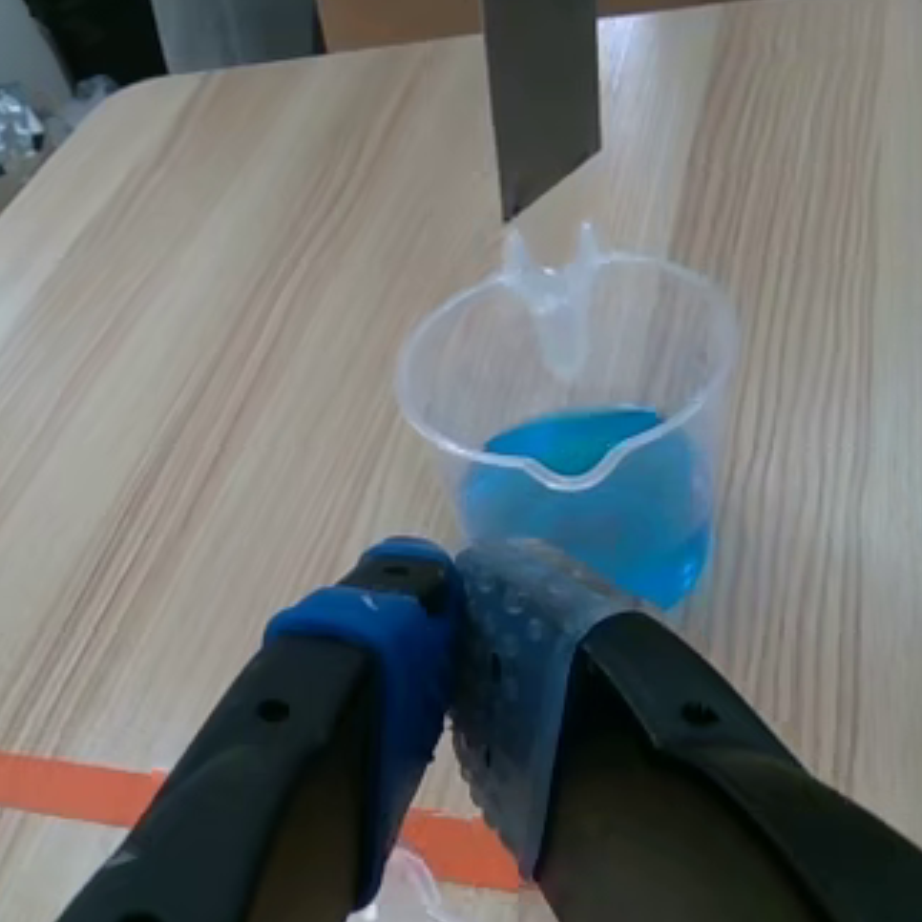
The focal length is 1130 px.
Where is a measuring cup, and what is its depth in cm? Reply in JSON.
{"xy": [568, 385], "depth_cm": 36.7}
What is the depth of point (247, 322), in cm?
52.4
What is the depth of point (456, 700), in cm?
11.0
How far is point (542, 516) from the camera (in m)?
0.302
